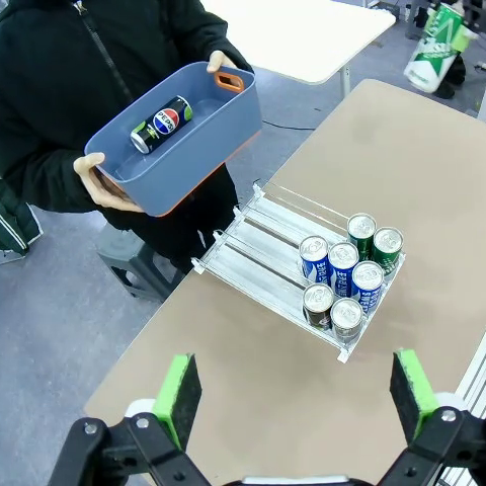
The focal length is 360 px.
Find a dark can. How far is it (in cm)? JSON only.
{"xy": [318, 294], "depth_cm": 59.3}
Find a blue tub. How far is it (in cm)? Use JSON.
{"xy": [158, 179], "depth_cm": 52.8}
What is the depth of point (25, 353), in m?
1.643
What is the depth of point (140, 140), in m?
0.577
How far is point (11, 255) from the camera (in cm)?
199.9
